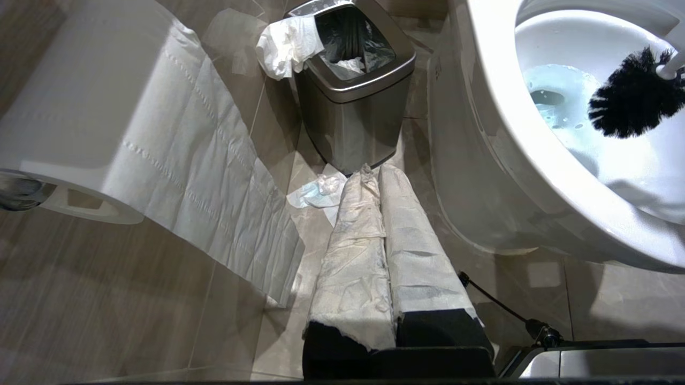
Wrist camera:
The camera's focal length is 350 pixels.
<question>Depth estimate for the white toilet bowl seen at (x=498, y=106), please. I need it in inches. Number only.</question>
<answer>15.4</answer>
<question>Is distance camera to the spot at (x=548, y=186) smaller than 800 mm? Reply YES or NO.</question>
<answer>YES.</answer>
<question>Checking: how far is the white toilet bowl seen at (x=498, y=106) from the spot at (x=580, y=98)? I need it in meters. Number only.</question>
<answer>0.324</answer>
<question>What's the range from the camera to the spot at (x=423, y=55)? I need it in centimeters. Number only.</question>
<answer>99.9</answer>
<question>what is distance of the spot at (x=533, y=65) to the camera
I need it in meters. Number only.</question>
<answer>0.592</answer>
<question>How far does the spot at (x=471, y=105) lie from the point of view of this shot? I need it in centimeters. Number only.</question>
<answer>44.0</answer>
